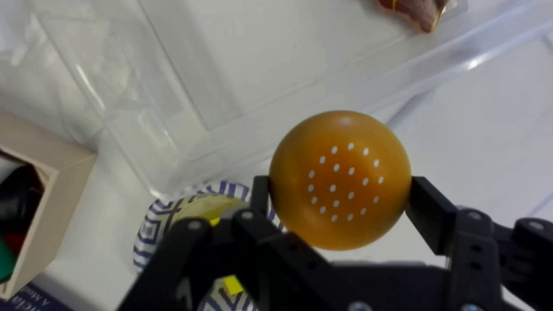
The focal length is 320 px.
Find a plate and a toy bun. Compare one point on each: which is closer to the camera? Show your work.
Plate: at (147, 236), depth: about 29.3 cm
Toy bun: at (339, 181), depth: about 14.1 cm
Comparison: 14.1 < 29.3
Closer to the camera: toy bun
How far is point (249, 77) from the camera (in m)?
0.301
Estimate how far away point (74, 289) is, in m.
0.341
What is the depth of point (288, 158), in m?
0.147
